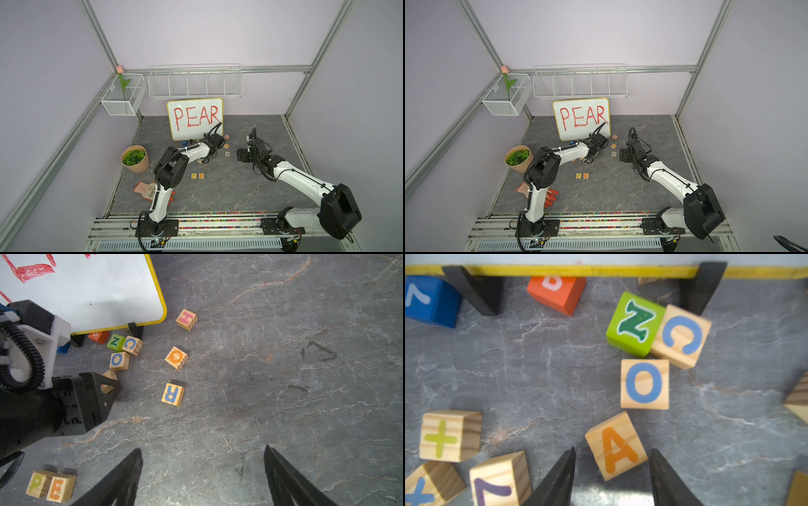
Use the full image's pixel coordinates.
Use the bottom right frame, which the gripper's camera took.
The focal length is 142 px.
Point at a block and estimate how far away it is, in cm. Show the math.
Location: (615, 445)
Endpoints: (594, 456), (637, 435)
Apparent size = sqrt((637 - 594)^2 + (456 - 435)^2) = 48 px
Actual size: about 3.1 cm
Distance from the camera = focal length * actual size / apparent size = 142 * 3.1 / 48 = 9.2 cm
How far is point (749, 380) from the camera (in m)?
0.100
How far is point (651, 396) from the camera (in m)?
0.089
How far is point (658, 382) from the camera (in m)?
0.089
